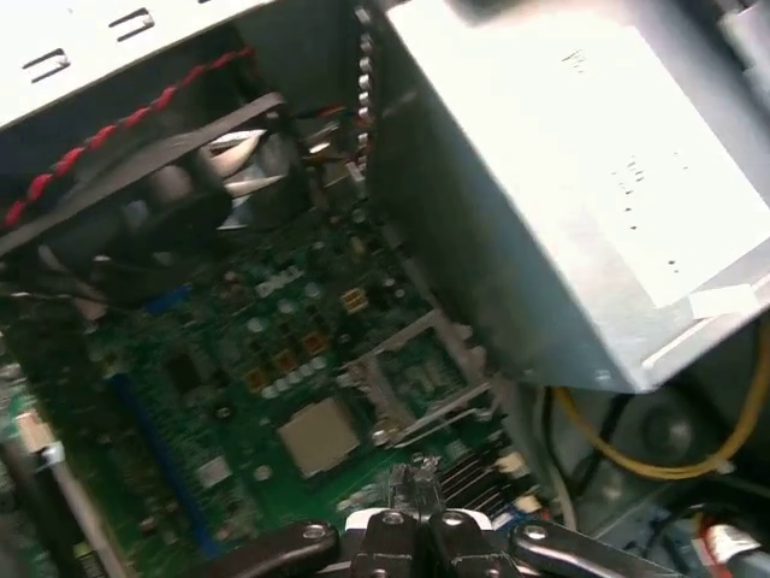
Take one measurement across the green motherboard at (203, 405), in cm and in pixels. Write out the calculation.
Physical size ≈ 17.4 cm
Edges: (66, 451), (450, 324)
Apparent size = √((450 − 66)² + (451 − 324)²) = 404 px
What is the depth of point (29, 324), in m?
0.203
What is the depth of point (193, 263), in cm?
21.1
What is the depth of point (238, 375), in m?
0.257
